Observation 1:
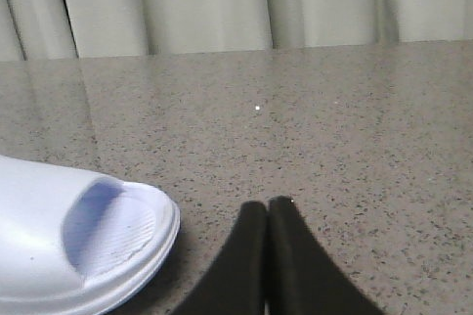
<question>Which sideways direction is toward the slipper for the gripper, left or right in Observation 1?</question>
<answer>Left</answer>
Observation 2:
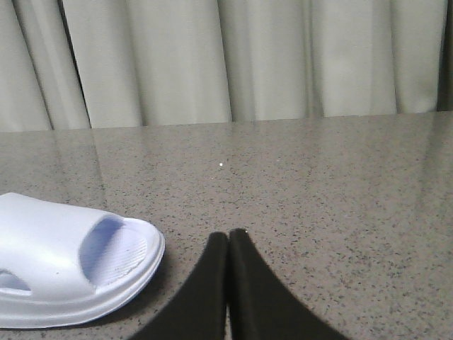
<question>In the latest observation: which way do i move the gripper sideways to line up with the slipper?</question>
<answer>Left</answer>
